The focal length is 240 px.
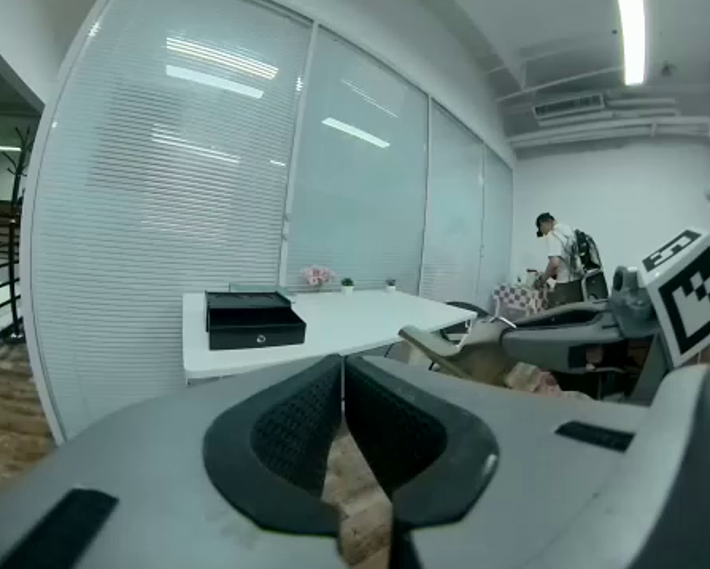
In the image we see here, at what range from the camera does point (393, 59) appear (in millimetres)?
1269

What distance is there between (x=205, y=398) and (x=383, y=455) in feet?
0.224

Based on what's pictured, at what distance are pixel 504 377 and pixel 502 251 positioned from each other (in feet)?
10.132

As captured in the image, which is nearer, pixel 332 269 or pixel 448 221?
pixel 332 269

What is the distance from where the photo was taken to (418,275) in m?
1.720

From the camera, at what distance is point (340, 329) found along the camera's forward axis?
0.762 m

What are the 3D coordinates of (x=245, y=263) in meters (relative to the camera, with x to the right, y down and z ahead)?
(-0.479, -0.085, 0.982)

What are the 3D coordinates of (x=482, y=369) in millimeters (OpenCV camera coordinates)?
(127, 87, 228)

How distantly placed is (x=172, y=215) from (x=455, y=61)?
289.0 cm

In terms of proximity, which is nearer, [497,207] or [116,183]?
[116,183]

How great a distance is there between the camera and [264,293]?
2.523 ft

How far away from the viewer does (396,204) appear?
4.847 feet

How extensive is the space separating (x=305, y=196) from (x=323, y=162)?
212 millimetres

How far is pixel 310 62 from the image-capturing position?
0.943 metres

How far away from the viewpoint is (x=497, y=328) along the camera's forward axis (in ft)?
0.729

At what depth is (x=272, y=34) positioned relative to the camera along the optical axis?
30.82 inches

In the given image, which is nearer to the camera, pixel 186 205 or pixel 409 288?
pixel 186 205
